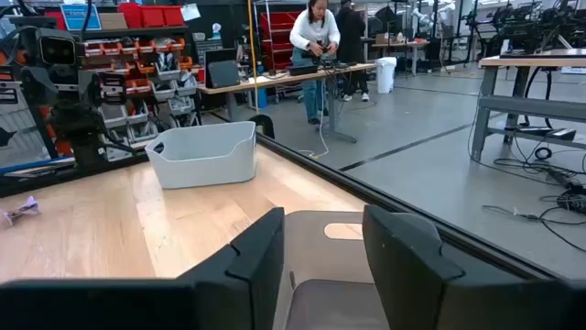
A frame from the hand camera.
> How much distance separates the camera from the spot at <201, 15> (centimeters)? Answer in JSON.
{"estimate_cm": 448.5}
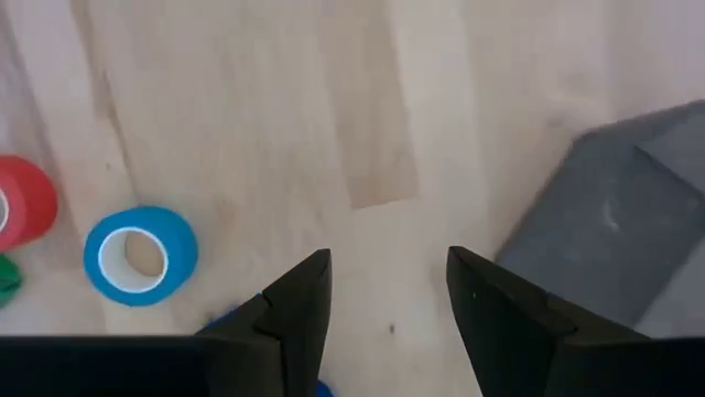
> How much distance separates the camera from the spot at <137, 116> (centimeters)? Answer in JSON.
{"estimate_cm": 23.2}
